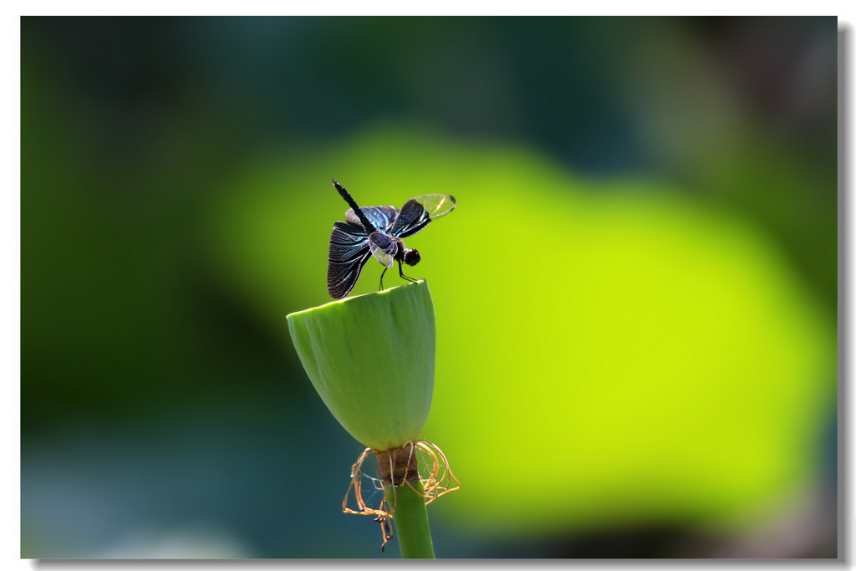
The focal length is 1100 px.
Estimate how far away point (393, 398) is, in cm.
36.0
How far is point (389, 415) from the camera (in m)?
0.362
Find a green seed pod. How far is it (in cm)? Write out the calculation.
Position in the image: (371, 362)
Edge pixels: (354, 297), (395, 446)
Size in the image = √((395 − 354)² + (446 − 297)²) = 155 px
True size ≈ 5.1 cm
Depth = focal length × true size ÷ size in the image = 1100 × 5.1 ÷ 155 = 36.2 cm
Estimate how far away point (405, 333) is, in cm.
36.0
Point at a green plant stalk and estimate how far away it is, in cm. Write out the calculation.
Position in the image: (411, 521)
Edge pixels: (402, 486), (420, 558)
Size in the image = √((420 − 402)² + (558 − 486)²) = 74 px
True size ≈ 2.4 cm
Depth = focal length × true size ÷ size in the image = 1100 × 2.4 ÷ 74 = 35.7 cm
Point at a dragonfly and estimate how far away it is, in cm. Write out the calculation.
Position in the image: (379, 237)
Edge pixels: (327, 270), (450, 194)
Size in the image = √((450 − 327)² + (270 − 194)²) = 145 px
True size ≈ 5.4 cm
Depth = focal length × true size ÷ size in the image = 1100 × 5.4 ÷ 145 = 41.0 cm
